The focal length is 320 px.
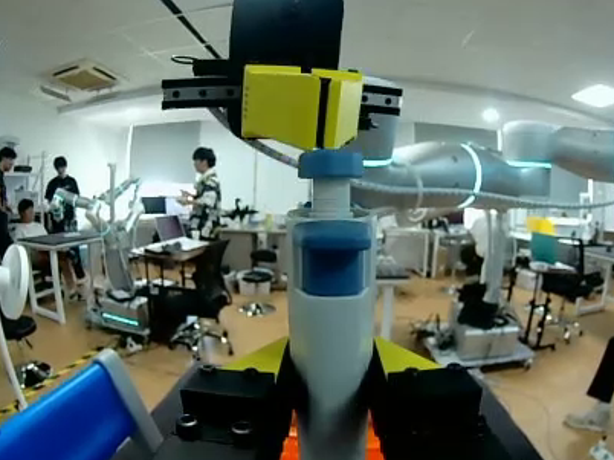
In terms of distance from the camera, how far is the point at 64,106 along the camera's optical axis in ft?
12.376

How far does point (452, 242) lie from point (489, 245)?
2133mm

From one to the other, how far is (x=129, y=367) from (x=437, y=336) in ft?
7.451

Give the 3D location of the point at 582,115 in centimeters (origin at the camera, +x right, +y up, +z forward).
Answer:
(392.4, 161.6, 317.3)

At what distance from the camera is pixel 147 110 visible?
14.778ft

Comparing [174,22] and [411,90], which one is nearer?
[174,22]

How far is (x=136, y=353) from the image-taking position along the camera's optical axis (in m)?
2.091

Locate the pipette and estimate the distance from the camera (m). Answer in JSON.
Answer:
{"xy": [332, 278], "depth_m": 0.089}

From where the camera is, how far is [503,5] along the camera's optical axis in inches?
62.75

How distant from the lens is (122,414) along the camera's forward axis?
0.703 feet

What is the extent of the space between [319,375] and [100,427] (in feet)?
0.725

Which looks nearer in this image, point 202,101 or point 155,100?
point 202,101

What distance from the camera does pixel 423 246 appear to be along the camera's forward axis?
4989 mm

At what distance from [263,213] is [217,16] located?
3.493m

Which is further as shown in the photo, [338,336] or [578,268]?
[578,268]

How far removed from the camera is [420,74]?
3261 mm

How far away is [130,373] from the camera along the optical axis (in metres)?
1.794

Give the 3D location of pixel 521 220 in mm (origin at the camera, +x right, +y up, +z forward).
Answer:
(3711, 127, 4754)
